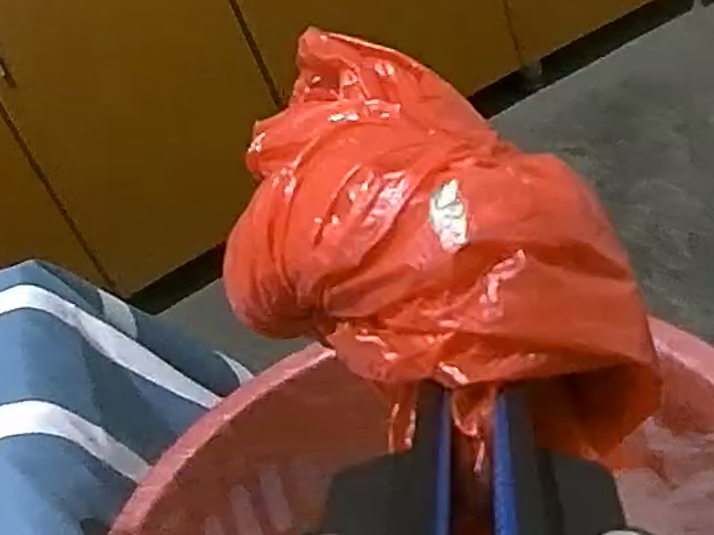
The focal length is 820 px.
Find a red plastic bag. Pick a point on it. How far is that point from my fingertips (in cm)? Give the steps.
Where the fingertips would meet: at (475, 423), depth ≈ 12.9 cm
Red plastic bag: at (447, 256), depth ≈ 11.3 cm
Ahead = object depth − fingertip depth = 11.3 − 12.9 = -1.6 cm
Right of the fingertips ≈ -0.4 cm
Down from the fingertips ≈ -2.8 cm
Distance = √(ahead² + right² + down²) = √((-1.6)² + (-0.4)² + (-2.8)²) = 3.2 cm
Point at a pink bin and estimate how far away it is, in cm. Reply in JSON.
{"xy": [242, 483], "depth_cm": 33.6}
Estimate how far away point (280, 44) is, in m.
1.19
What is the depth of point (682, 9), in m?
1.57
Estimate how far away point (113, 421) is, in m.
0.43
